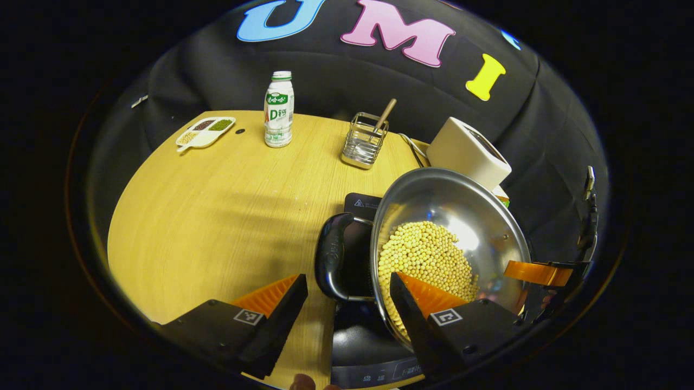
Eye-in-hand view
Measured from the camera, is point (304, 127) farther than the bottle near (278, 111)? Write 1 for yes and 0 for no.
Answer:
1
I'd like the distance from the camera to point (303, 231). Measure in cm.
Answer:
Roughly 25.4 cm.
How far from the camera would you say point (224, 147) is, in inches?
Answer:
Close to 13.3 in.
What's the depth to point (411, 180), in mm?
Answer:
About 205 mm from the camera.
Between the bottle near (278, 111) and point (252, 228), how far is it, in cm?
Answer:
26.1 cm or so.
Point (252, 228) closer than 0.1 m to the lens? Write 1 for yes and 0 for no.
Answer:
0
